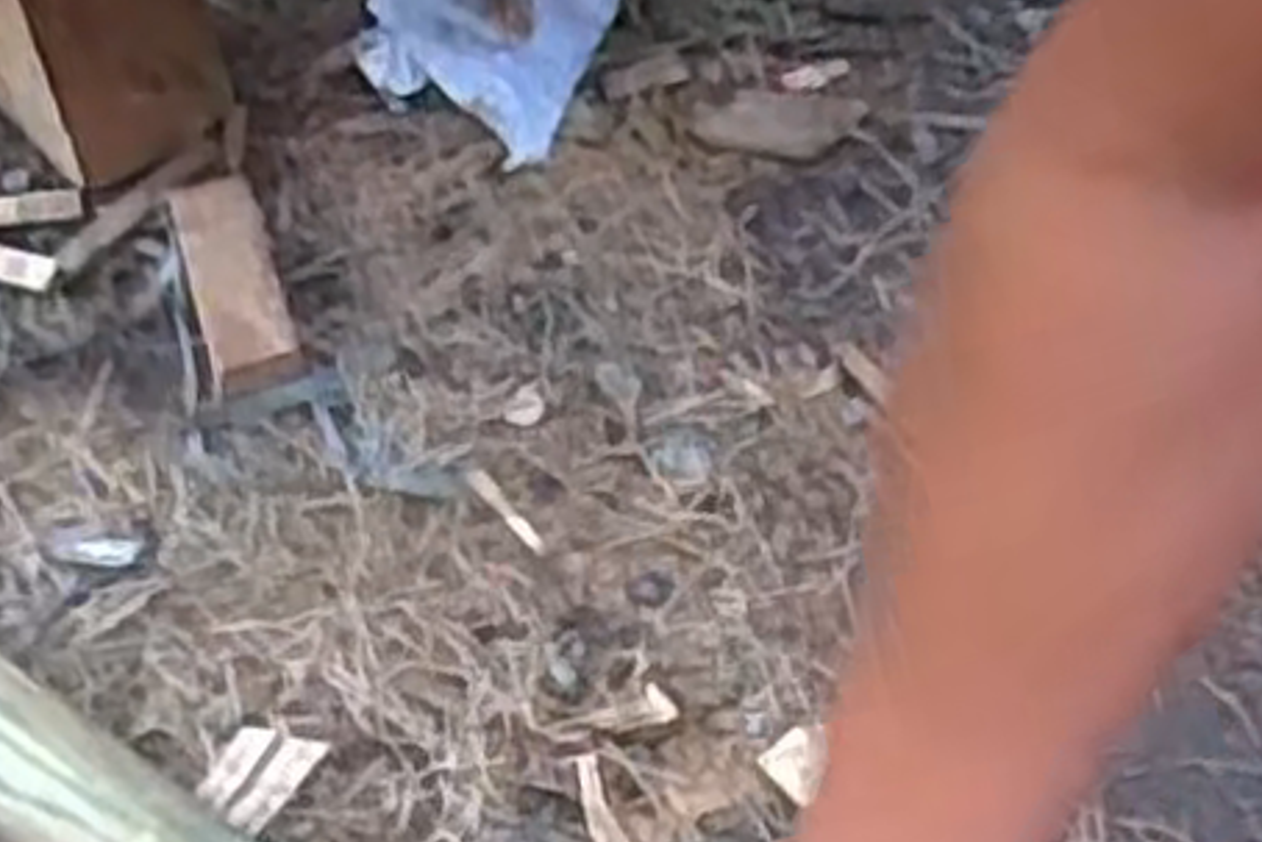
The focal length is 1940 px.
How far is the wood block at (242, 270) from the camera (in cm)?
116.6
